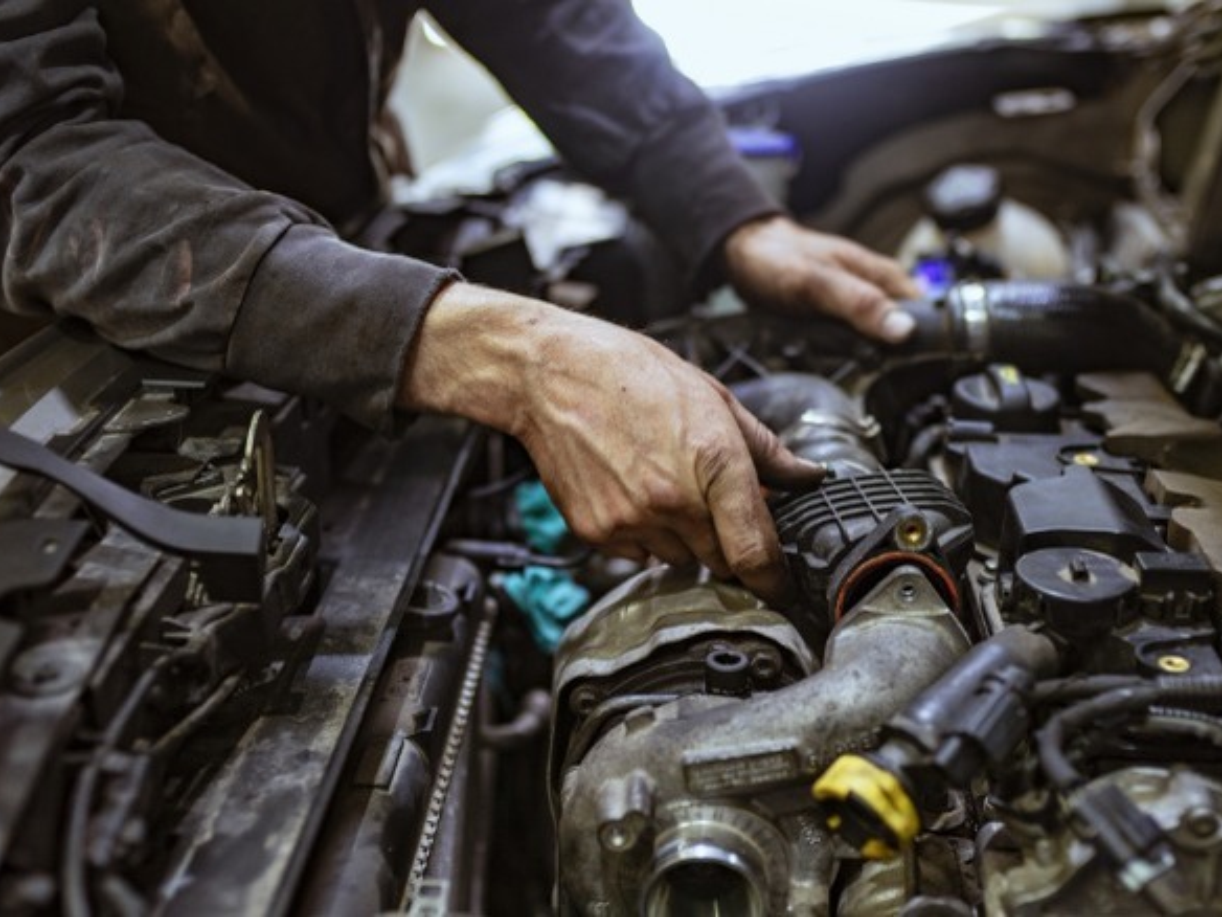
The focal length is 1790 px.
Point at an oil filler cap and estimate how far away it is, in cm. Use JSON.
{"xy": [1076, 589], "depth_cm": 80.0}
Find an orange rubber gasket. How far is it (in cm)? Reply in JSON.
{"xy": [896, 560], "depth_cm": 86.7}
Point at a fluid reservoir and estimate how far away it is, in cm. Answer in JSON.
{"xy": [980, 233], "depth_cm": 157.7}
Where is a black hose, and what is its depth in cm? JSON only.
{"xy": [1193, 698], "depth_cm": 76.1}
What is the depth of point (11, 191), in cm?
89.6
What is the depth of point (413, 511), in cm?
103.9
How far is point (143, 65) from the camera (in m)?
0.999
